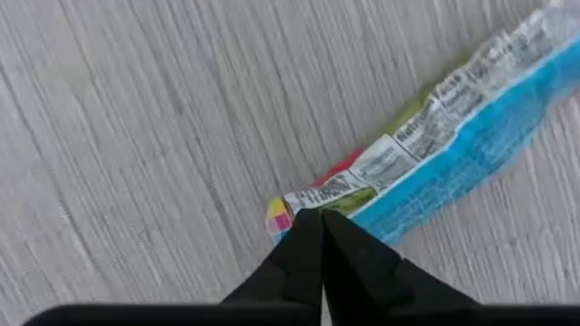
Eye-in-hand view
* **closer one (the surface at (x=63, y=17), the surface at (x=246, y=319)):** The surface at (x=246, y=319).
* **closer one (the surface at (x=296, y=295), the blue-wrapped granola bar at (x=461, y=137)):** The surface at (x=296, y=295).
* **measured depth of the grey woven mat at (x=77, y=120):** 12.9 centimetres.
* **depth at the surface at (x=39, y=83):** 12.6 centimetres.
